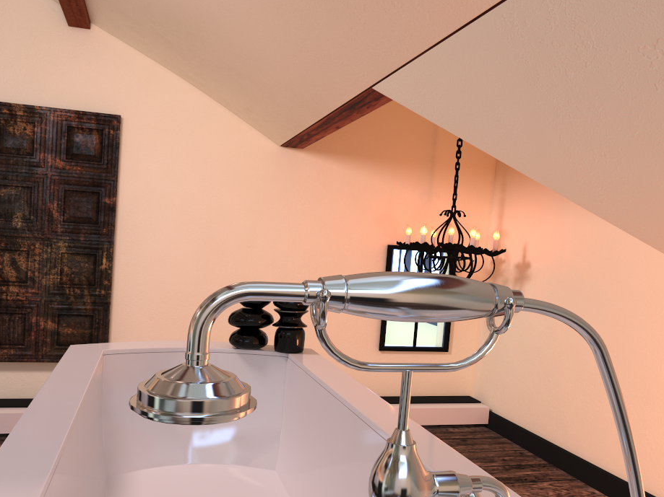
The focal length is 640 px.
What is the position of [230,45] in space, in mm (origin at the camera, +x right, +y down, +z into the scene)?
(-402, -803, 2575)

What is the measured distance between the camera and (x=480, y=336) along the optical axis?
396 centimetres

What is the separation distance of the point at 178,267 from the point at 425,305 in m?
3.19

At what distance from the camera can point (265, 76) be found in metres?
2.67

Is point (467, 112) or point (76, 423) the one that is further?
point (467, 112)

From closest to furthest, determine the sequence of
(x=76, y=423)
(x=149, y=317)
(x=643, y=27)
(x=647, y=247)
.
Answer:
(x=643, y=27), (x=76, y=423), (x=647, y=247), (x=149, y=317)

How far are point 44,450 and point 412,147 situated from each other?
3.06 m

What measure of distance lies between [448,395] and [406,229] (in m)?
1.12

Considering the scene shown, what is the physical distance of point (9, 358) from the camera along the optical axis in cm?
318

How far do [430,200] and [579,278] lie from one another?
106 cm

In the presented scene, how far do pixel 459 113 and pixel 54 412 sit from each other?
4.09 ft

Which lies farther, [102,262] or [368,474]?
[102,262]

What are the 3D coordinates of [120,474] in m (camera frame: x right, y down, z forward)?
(-0.65, 0.69, 1.92)

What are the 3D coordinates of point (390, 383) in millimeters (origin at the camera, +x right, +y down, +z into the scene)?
(354, 816, 3830)

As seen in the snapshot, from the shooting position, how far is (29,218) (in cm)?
320

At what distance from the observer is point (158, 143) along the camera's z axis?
3.42m

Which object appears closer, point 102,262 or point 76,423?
point 76,423

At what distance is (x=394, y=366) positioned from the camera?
40 centimetres

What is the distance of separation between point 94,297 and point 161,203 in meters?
0.60

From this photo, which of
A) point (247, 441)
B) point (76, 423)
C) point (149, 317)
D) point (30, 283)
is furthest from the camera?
point (149, 317)

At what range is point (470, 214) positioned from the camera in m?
3.92

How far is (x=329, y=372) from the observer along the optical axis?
1.86 meters

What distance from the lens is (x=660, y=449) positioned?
2.55 metres
